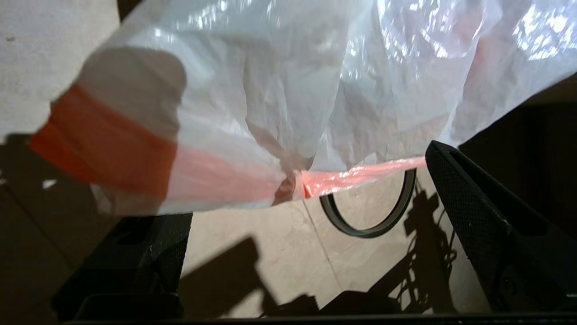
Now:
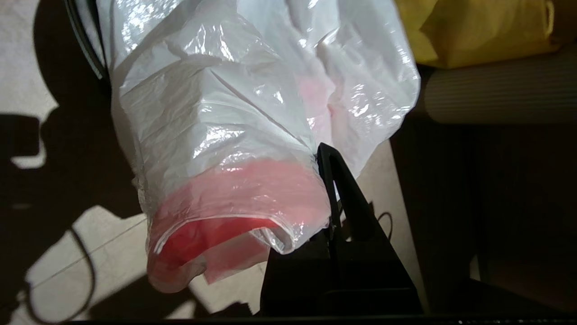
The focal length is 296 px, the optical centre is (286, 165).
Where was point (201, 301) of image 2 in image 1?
[269, 291]
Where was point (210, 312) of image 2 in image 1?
[278, 303]
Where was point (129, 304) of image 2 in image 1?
[199, 288]
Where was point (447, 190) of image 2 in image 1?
[509, 186]
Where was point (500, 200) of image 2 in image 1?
[572, 197]
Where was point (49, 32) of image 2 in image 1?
out of view
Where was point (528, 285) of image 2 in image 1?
out of view
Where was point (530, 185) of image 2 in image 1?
out of view
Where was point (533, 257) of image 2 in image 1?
out of view
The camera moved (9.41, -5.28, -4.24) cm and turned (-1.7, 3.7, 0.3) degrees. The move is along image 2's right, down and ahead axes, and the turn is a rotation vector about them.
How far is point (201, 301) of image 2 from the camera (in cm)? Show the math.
Match in image 1: (269, 291)
Lens distortion: small
With the camera's turn undone = (269, 291) rotated by (1.7, -3.7, -0.3) degrees = (251, 282)
Parallax in x = 251 - 201 = 50 px
Pixels from centre = 251 - 286 = -35 px
Depth = (focal length · move right - pixels from centre · move ahead) / parallax = (296 · 9.41 - (-35) · (-4.24)) / 50 = (2785.36 - 148.4) / 50 = 2636.96 / 50 = 52.7 cm
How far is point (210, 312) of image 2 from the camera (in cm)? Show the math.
Match in image 1: (278, 303)
Lens distortion: small
With the camera's turn undone = (278, 303) rotated by (1.7, -3.7, -0.3) degrees = (260, 293)
Parallax in x = 260 - 210 = 50 px
Pixels from centre = 260 - 286 = -26 px
Depth = (focal length · move right - pixels from centre · move ahead) / parallax = (296 · 9.41 - (-26) · (-4.24)) / 50 = (2785.36 - 110.24) / 50 = 2675.12 / 50 = 53.5 cm
